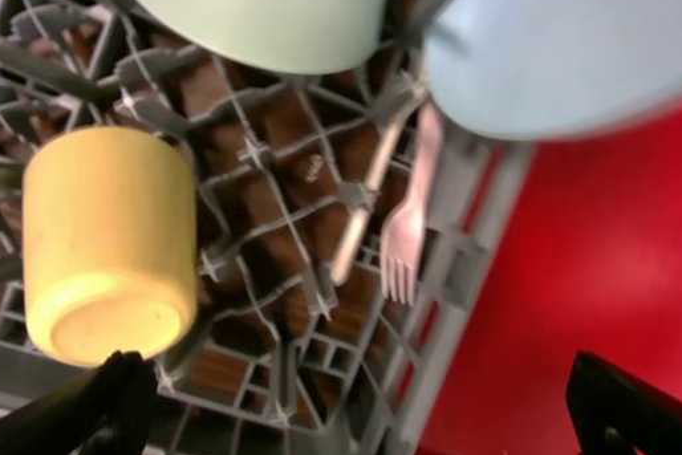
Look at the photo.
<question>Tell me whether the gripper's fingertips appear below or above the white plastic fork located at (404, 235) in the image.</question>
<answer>below</answer>
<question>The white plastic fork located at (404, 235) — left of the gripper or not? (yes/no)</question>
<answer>no</answer>
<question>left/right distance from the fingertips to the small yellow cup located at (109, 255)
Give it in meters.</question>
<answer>left by 0.089 meters</answer>
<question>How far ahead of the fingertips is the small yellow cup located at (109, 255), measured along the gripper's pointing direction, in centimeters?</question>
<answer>about 6.0 centimeters</answer>
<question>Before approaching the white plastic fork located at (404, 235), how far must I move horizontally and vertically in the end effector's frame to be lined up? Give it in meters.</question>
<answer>right by 0.024 meters, down by 0.040 meters</answer>
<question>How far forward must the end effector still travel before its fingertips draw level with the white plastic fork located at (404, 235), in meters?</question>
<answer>about 0.143 meters</answer>
